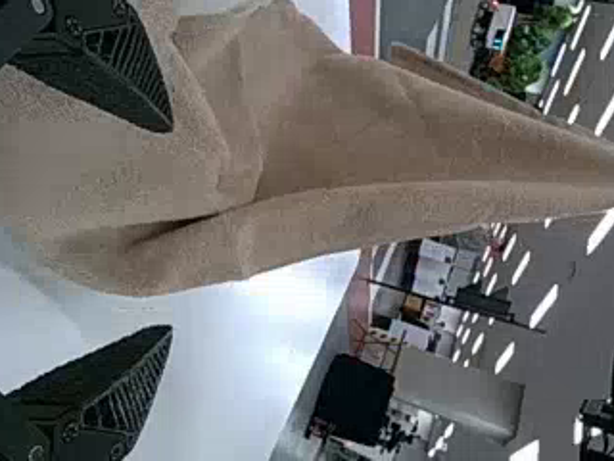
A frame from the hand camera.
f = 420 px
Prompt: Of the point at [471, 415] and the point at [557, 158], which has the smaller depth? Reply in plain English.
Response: Weighing the point at [471, 415] against the point at [557, 158] for camera distance, the nearer is the point at [557, 158].

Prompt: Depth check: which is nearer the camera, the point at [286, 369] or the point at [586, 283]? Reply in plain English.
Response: In the depth comparison of the point at [286, 369] and the point at [586, 283], the closer one is the point at [286, 369].

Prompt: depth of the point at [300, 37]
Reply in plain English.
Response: In camera coordinates, the point at [300, 37] has a depth of 35.3 centimeters.

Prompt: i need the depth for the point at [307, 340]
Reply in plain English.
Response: The distance from the camera to the point at [307, 340] comes out to 77.4 centimeters.

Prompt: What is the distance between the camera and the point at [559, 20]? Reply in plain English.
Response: The point at [559, 20] appears at a camera distance of 880.8 centimeters.

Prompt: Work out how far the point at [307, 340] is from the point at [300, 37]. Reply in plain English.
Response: The direct distance between the point at [307, 340] and the point at [300, 37] works out to 56.0 centimeters.

